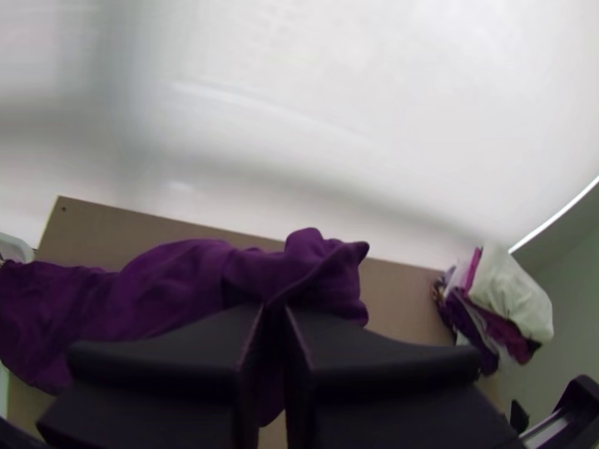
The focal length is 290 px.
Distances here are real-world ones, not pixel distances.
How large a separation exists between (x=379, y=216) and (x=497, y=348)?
47.7cm

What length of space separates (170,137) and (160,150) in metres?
0.034

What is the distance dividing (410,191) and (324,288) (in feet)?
1.896

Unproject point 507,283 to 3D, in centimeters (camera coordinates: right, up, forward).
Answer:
(50.6, -13.5, 54.7)

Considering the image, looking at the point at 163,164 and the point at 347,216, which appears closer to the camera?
the point at 163,164

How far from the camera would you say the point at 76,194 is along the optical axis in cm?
45.7

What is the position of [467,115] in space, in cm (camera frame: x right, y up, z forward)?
(31.9, 20.4, 44.5)

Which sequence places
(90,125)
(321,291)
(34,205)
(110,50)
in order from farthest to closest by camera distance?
(34,205), (90,125), (110,50), (321,291)

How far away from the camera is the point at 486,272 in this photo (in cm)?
56.8

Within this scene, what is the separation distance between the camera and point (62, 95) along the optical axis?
28.9 cm

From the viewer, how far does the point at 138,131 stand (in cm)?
38.9

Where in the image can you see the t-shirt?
(175, 283)

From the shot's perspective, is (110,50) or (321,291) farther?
(110,50)

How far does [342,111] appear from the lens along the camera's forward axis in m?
0.426

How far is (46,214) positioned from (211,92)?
19.71 inches

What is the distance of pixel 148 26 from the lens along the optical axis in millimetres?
257

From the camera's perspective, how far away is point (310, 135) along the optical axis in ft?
1.510

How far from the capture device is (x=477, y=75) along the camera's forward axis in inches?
14.57
